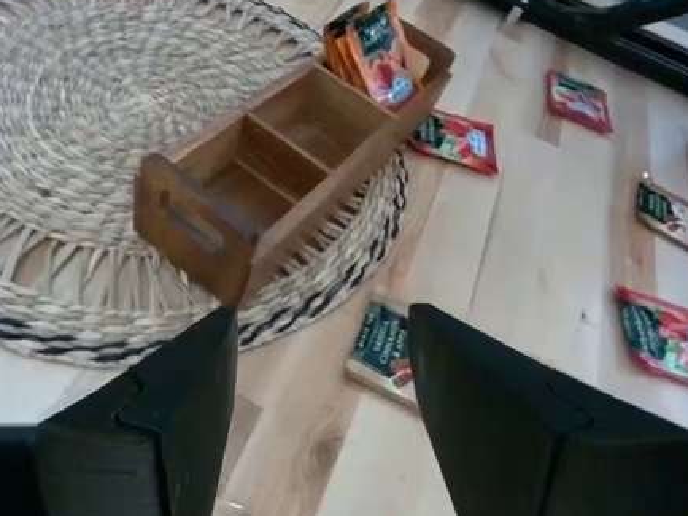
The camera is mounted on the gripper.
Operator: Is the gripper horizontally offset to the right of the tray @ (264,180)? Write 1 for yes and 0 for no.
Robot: 1
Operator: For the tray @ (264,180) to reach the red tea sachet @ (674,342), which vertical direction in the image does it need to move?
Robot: Down.
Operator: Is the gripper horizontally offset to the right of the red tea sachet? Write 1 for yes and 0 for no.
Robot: 0
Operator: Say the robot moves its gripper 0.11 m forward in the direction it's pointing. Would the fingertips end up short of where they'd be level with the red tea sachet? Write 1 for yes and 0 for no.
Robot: 1
